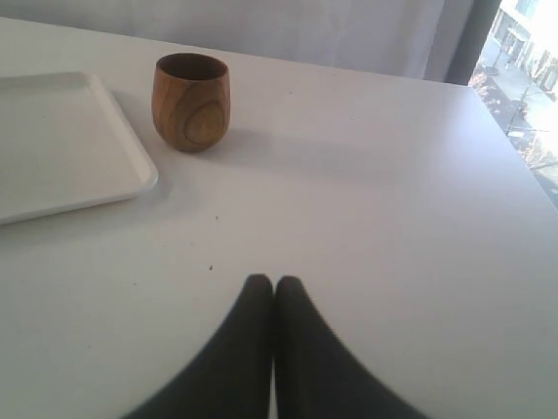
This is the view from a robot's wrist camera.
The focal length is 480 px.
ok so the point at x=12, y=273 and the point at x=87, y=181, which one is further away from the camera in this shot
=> The point at x=87, y=181.
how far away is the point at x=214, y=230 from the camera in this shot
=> About 0.394 meters.
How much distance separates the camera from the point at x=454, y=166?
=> About 0.542 meters.
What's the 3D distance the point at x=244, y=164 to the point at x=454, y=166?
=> About 0.237 meters.
